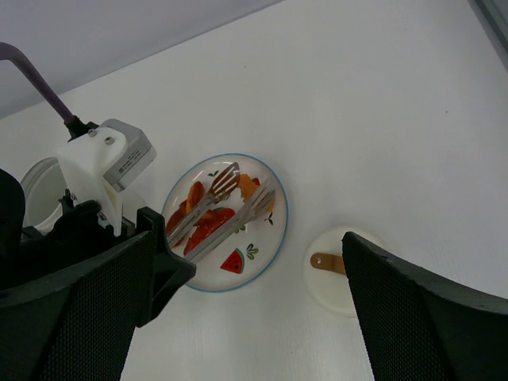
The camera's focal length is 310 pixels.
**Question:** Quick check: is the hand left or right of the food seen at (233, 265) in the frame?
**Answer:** right

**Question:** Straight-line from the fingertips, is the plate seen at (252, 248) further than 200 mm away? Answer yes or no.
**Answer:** yes

